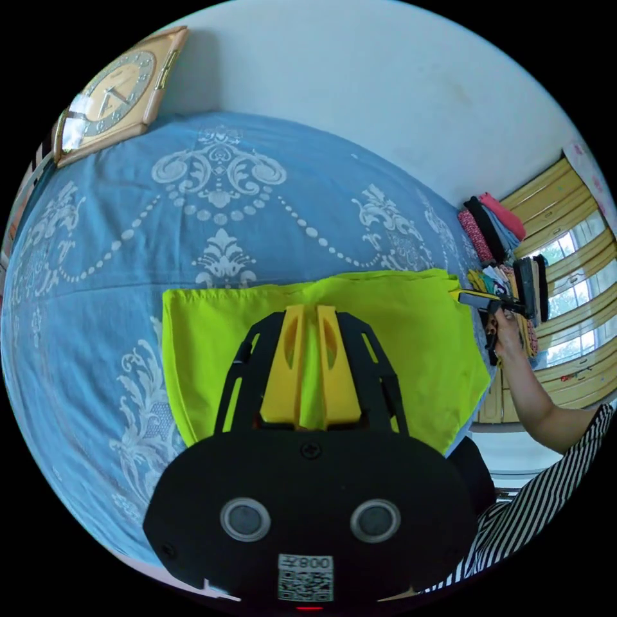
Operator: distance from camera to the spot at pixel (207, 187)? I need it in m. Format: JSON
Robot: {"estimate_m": 0.218}
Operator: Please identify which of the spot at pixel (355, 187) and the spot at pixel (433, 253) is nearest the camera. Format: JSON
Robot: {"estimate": "spot at pixel (355, 187)"}
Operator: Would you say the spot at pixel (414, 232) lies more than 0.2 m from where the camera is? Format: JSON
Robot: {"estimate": true}
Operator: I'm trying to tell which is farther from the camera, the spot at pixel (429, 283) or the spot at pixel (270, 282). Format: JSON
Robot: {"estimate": "spot at pixel (429, 283)"}
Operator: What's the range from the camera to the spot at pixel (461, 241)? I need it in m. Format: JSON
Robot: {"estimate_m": 0.696}
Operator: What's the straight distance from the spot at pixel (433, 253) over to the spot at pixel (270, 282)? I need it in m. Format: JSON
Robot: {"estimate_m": 0.518}
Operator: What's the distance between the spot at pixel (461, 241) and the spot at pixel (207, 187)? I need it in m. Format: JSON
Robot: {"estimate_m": 1.072}
